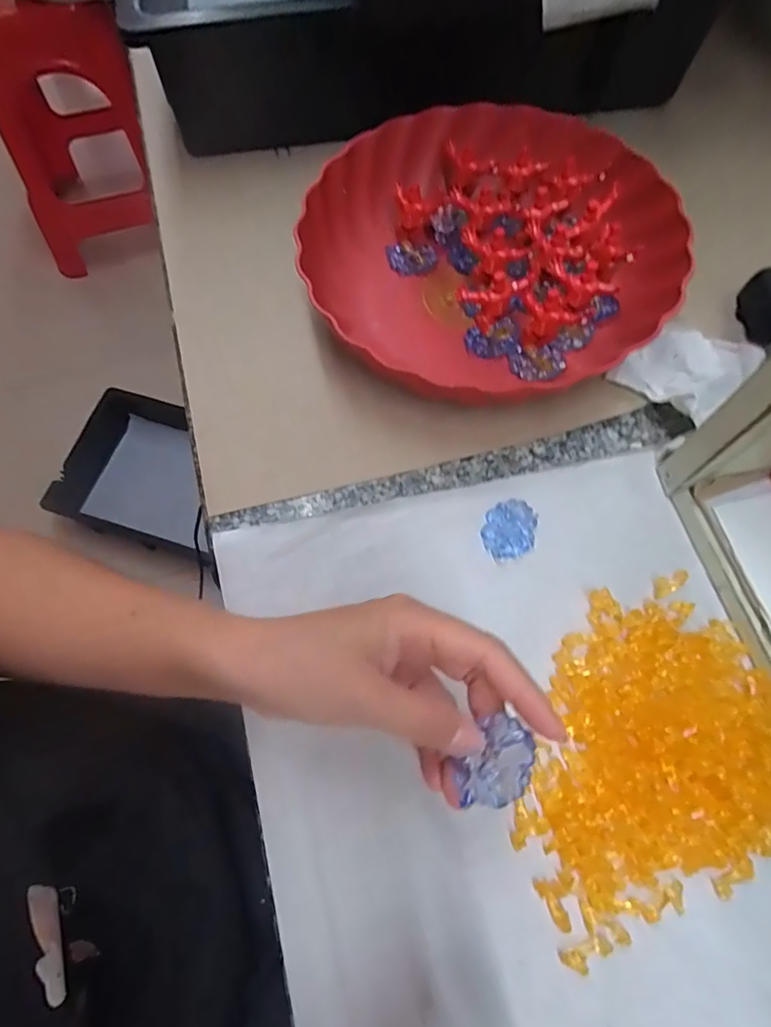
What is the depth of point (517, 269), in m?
0.316
